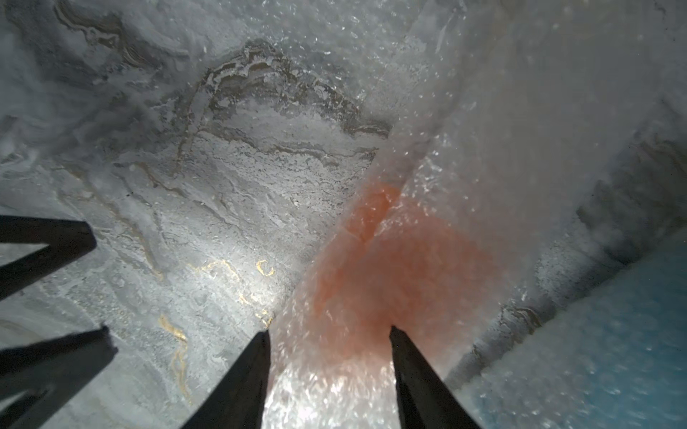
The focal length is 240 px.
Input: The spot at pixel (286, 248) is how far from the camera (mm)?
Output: 186
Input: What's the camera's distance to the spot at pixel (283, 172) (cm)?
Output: 18.2
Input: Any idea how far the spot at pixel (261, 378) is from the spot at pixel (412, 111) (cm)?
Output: 17.6
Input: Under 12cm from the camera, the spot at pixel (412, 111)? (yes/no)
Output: No.
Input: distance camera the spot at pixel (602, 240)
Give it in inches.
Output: 7.3
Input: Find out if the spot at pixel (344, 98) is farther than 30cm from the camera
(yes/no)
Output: No.
